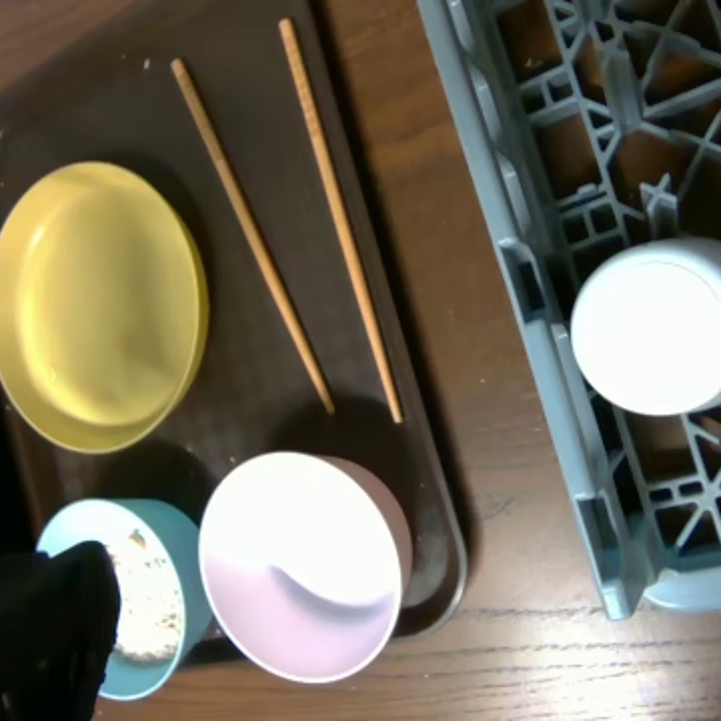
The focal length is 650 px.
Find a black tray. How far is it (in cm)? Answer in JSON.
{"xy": [95, 109], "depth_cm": 42.9}
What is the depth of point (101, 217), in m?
0.426
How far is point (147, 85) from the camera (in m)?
0.412
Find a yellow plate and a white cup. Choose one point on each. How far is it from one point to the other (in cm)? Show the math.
Yellow plate: pixel (95, 287), depth ≈ 43.2 cm
White cup: pixel (673, 331), depth ≈ 21.0 cm
Difference in the image plane ≈ 30.3 cm
Depth difference = 43.2 - 21.0 = 22.2 cm
Straight-line distance = √(difference in the image plane² + depth difference²) = √(30.3² + 22.2²) = 37.6 cm
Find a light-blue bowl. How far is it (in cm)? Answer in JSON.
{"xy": [95, 519], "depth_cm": 41.1}
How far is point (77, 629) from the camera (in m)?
0.086
